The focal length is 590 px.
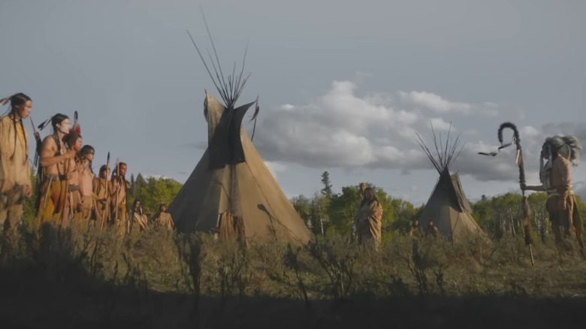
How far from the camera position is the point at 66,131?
669cm

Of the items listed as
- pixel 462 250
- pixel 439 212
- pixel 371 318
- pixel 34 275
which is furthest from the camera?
pixel 439 212

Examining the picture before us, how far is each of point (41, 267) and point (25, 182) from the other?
4.11ft

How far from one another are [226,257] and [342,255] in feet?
4.23

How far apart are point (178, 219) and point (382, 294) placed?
26.5 ft

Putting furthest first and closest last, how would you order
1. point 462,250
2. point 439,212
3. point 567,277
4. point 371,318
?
point 439,212 > point 462,250 > point 567,277 > point 371,318

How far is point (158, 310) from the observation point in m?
4.42

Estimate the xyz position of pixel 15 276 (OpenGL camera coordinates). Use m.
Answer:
(-2.24, -0.91, -4.80)

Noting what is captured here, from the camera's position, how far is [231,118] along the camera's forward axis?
41.3 feet

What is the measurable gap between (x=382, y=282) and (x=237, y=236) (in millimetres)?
6109

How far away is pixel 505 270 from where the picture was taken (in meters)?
6.75

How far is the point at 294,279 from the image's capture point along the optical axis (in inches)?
251

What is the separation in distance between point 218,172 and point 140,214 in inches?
71.4

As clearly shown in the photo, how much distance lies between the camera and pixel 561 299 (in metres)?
4.73

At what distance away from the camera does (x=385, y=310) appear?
4.26 m

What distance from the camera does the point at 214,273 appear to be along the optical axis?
22.0ft

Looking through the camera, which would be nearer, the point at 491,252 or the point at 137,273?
the point at 137,273

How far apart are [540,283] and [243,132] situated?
8341 mm

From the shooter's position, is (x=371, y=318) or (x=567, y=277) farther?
(x=567, y=277)

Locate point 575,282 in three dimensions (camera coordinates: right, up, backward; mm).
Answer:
(2662, -1117, -5609)

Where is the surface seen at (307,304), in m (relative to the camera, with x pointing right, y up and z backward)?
(0.11, -1.01, -4.29)

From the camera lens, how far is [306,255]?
761cm
